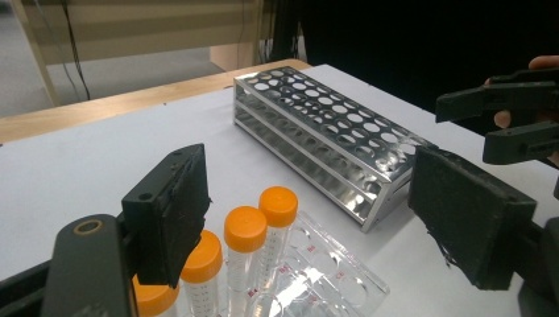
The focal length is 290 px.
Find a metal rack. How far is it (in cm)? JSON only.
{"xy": [330, 141], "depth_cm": 29.1}
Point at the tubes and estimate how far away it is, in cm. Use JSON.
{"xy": [244, 254], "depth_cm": 13.8}
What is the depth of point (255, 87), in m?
0.37
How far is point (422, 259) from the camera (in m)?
0.28
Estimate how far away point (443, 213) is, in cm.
8.4
